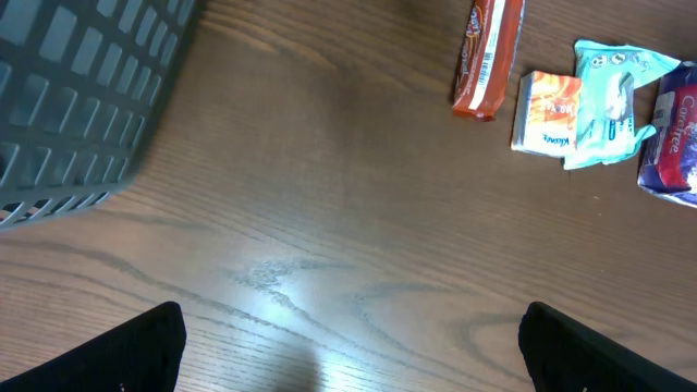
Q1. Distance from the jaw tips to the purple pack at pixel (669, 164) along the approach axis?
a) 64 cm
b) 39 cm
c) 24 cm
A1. c)

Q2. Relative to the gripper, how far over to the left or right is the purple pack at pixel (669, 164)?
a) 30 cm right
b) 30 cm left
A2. a)

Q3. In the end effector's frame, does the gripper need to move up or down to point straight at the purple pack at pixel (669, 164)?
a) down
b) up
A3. a)

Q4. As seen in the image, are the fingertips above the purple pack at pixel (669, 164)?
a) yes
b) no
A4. b)

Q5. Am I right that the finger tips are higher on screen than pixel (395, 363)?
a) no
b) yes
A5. b)

